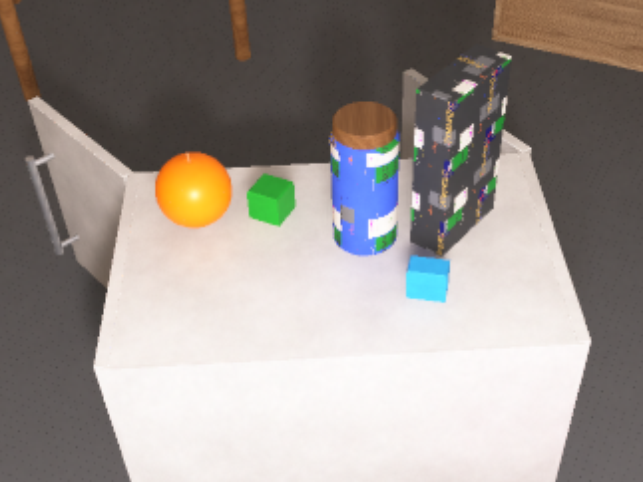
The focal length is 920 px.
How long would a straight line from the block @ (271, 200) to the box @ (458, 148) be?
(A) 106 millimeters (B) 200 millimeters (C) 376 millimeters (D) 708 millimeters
(B) 200 millimeters
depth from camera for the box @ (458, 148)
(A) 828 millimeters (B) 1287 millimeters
(A) 828 millimeters
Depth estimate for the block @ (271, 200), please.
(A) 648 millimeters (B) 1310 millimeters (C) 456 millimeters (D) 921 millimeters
(D) 921 millimeters
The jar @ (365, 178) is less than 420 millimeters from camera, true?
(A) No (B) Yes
(A) No
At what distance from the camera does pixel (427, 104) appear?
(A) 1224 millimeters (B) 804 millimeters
(B) 804 millimeters
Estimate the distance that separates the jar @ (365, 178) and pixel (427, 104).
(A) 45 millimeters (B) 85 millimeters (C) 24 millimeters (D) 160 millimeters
(B) 85 millimeters
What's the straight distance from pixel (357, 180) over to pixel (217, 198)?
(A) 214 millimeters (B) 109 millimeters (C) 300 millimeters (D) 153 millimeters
(D) 153 millimeters
